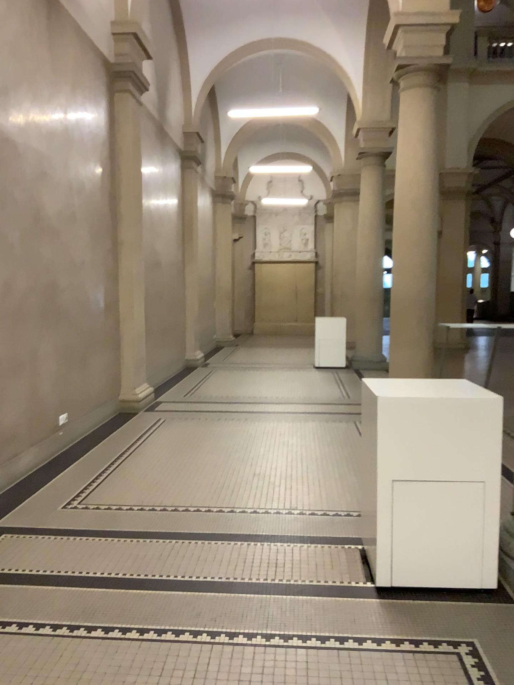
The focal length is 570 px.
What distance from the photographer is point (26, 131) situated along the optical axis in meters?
4.66

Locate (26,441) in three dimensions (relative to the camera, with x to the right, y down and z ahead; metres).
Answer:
(-1.90, 0.83, 4.72)

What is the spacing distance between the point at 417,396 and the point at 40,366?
335 centimetres

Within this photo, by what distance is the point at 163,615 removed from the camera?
8.71 ft

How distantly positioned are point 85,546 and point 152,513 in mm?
580

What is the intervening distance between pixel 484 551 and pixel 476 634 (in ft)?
1.47

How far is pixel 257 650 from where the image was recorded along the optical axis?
240cm

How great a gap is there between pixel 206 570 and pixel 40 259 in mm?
3064

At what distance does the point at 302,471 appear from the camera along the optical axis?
4695mm

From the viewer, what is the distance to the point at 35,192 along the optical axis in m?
4.77

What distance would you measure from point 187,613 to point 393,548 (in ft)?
3.46

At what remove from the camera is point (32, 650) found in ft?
7.83

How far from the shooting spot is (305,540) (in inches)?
136

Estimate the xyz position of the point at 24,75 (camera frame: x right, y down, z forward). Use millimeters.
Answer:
(-1872, -2126, 4582)

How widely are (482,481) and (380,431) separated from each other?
0.56 m

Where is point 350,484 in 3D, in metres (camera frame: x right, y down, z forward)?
(0.71, 1.10, 4.39)

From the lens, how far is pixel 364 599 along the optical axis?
2.78 m

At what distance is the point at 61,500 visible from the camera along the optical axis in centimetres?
413
